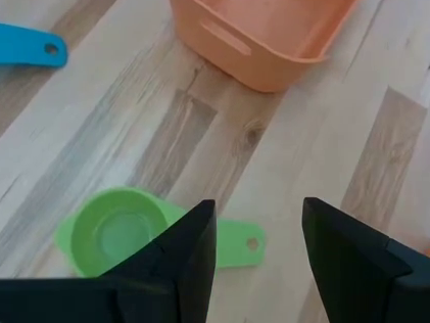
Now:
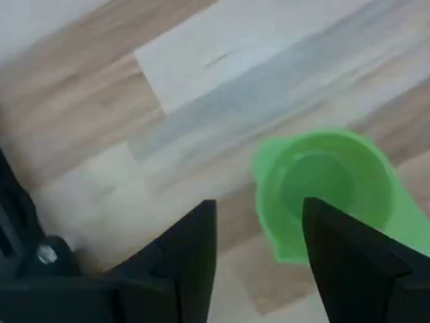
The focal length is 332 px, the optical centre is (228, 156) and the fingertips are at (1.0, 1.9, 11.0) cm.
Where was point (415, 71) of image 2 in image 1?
[147, 128]
